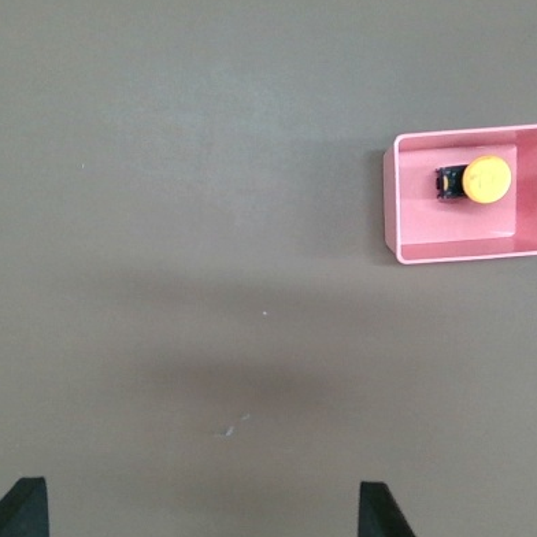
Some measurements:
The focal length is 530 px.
To be aimed dead at the yellow button, I should move in my camera view up.
In the gripper's frame, the pink box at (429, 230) sits relative to its pointing line, up or down, at 88 millimetres up.
Along the gripper's pointing direction, the yellow button lies ahead of the fingertips by 284 millimetres.
The horizontal offset in the image from the tool tip to the pink box is 198 millimetres to the right.
With the gripper as reference, the yellow button sits to the right.
